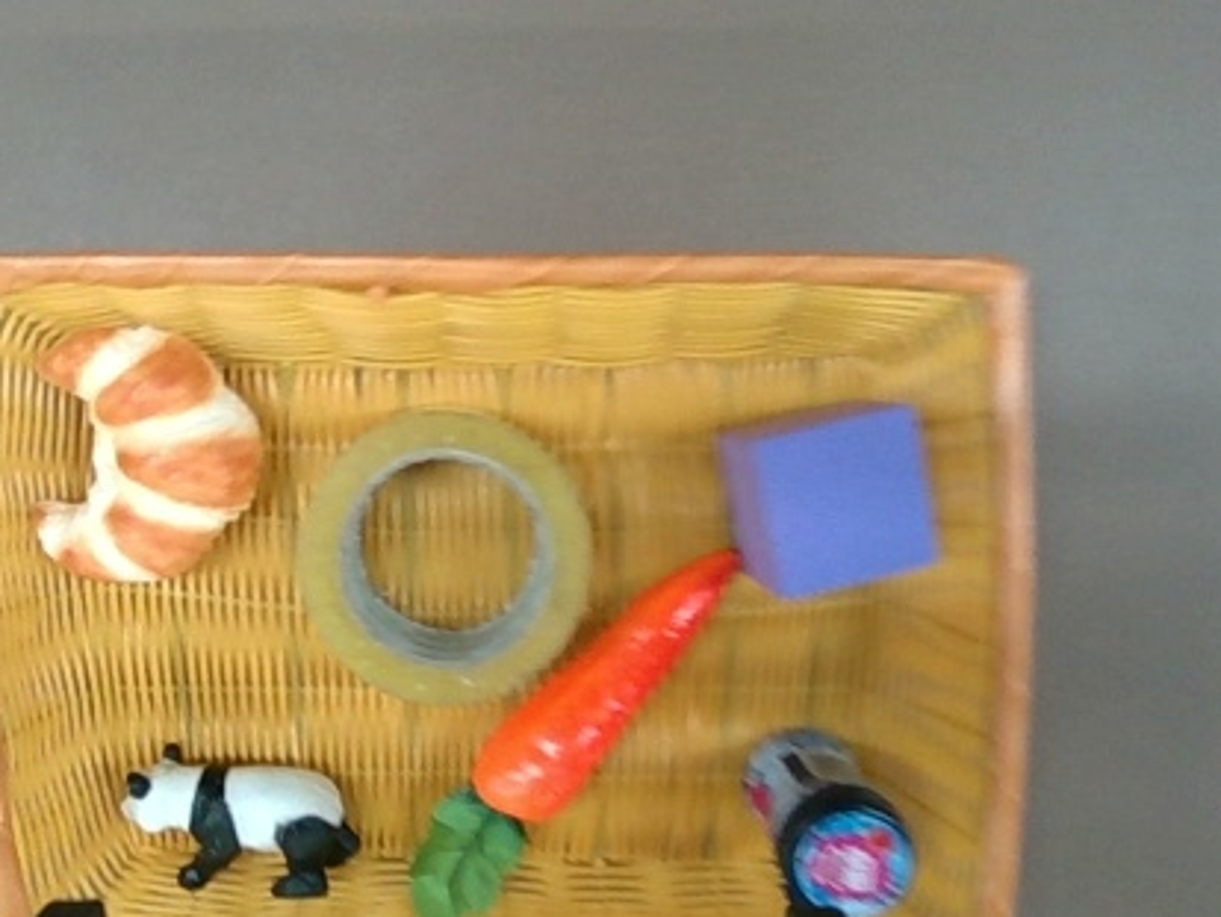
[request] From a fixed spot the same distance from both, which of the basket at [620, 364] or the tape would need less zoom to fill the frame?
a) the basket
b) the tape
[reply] a
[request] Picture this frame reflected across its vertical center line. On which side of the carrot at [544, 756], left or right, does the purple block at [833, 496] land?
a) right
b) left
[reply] b
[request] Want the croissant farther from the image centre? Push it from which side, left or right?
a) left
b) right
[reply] b
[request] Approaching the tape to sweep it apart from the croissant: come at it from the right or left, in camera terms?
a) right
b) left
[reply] b
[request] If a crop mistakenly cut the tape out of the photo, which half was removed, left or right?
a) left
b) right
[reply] a
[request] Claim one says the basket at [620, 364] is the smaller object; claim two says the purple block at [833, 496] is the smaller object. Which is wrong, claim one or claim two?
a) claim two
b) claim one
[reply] b
